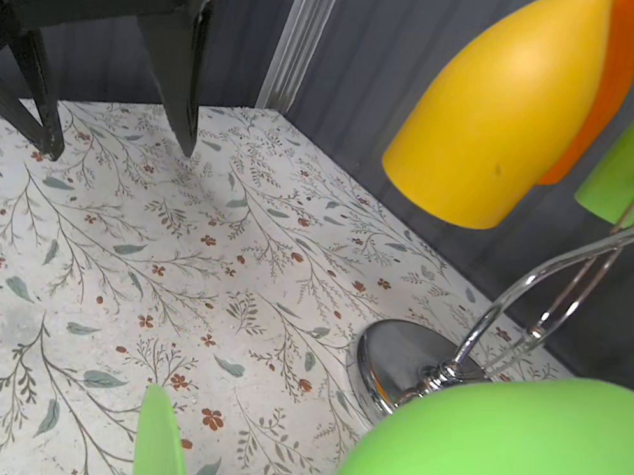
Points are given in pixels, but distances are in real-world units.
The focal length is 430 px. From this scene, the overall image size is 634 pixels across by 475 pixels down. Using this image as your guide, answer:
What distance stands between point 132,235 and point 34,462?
8.89 inches

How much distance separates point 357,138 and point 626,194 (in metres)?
0.437

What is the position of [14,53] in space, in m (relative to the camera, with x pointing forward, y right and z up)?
(0.196, -0.154, 0.091)

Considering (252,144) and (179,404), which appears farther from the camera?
(252,144)

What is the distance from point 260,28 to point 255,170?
273mm

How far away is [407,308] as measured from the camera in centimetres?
52.4

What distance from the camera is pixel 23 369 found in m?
0.244

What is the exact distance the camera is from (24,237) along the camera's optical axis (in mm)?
324

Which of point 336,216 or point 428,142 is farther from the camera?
point 336,216

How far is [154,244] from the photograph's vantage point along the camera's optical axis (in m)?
0.401

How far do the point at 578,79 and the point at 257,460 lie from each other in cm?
26.9

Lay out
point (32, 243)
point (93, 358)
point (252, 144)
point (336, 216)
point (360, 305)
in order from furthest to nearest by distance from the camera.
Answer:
point (252, 144) > point (336, 216) > point (360, 305) > point (32, 243) > point (93, 358)

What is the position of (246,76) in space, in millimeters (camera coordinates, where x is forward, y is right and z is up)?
(786, -132, 267)

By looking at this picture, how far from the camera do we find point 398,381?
1.284 feet

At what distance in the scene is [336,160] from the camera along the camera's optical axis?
756mm

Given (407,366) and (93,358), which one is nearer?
(93,358)

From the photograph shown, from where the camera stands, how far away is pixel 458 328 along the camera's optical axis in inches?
21.34

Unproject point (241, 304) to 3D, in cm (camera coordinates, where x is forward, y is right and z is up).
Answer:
(39.8, -7.2, -5.9)

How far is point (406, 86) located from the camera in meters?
0.719

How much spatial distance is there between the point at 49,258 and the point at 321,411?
10.21 inches

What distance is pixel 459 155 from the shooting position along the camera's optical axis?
27.0 cm

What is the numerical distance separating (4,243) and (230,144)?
377 mm

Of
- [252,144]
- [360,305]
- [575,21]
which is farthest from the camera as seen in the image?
[252,144]
